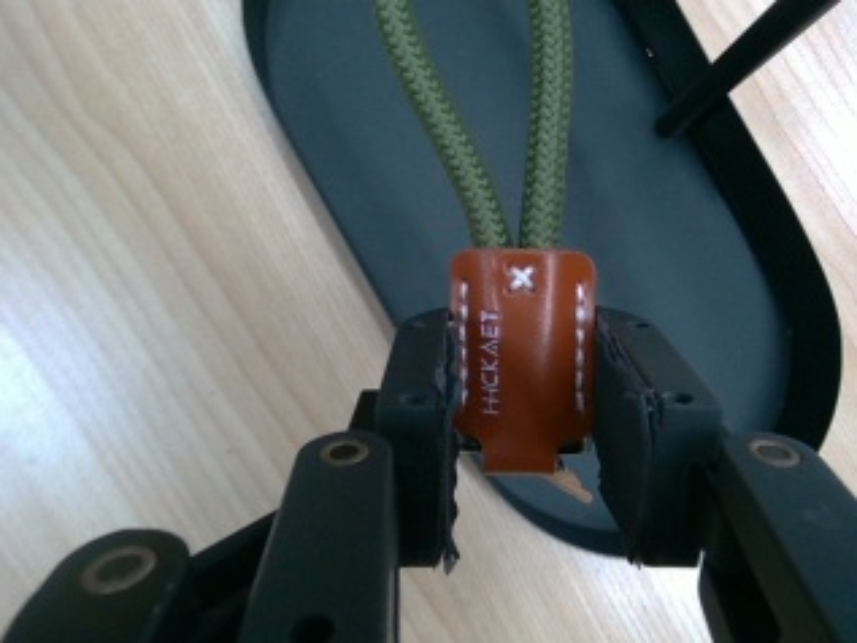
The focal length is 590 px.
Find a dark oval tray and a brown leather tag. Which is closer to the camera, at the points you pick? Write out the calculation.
Dark oval tray: pixel (682, 222), depth ≈ 25.1 cm
Brown leather tag: pixel (523, 306), depth ≈ 9.2 cm
Compare the depths: 9.2 < 25.1
Closer: brown leather tag
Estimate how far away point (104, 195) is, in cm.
23.1
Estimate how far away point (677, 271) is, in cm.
25.0
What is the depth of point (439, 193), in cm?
24.2
